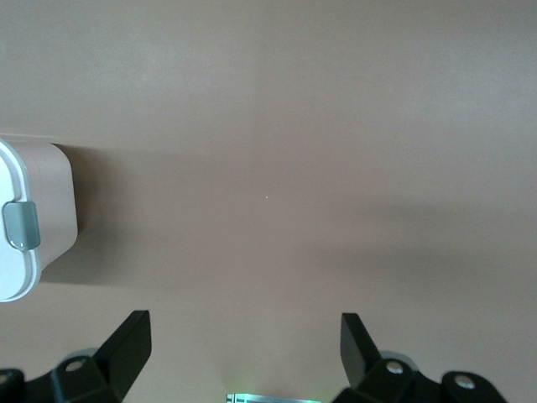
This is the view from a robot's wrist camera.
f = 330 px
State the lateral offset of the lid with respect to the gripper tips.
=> I'd say 30.7 cm left.
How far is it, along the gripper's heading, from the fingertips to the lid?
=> 25.1 cm more.
